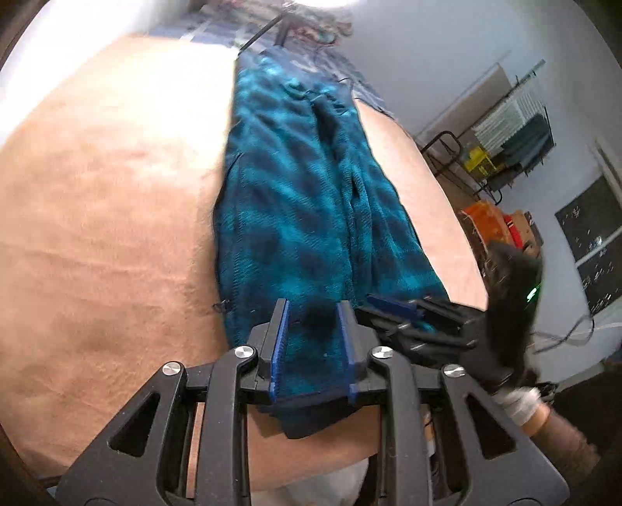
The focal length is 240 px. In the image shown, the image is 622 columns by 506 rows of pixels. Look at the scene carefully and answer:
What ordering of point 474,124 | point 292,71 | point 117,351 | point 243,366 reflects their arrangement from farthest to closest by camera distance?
point 474,124
point 292,71
point 117,351
point 243,366

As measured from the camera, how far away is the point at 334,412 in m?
0.15

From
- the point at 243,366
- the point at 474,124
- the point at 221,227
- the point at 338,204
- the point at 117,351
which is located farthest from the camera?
the point at 474,124

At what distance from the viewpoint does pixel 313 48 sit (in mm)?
912

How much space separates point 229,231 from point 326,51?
1.47m

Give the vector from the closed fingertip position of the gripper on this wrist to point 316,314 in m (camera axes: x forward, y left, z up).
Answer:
(0.063, -0.004, -0.020)

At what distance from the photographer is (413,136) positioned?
2.23 meters

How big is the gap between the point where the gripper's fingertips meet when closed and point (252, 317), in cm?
5.3

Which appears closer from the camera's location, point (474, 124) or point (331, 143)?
point (331, 143)

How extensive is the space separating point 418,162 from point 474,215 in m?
1.45

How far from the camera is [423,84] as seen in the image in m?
1.66

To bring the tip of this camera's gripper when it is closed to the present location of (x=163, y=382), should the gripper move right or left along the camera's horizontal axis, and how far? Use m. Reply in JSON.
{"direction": "left", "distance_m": 0.048}

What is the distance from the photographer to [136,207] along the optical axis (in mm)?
173

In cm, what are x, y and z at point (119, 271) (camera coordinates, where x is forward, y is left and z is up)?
(14.5, 15.2, -1.9)

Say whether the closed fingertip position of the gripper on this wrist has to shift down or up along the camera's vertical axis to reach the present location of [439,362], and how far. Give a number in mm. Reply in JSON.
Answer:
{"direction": "down", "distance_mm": 41}

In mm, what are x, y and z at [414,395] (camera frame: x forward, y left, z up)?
(57, -30, -44)

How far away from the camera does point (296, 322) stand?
0.589ft

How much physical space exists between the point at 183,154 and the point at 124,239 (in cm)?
11.9

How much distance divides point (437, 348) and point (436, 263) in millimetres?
305

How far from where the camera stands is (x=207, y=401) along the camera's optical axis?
0.05 metres

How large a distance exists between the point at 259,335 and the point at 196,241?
0.14 metres

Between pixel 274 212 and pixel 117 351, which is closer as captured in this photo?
pixel 117 351

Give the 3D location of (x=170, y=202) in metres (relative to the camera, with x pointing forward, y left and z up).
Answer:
(0.195, 0.133, 0.043)

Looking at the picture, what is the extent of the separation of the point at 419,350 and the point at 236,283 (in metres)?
0.14

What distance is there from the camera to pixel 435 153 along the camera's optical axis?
7.431ft

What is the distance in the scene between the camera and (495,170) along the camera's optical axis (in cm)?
208.0

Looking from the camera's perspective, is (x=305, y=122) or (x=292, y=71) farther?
(x=292, y=71)
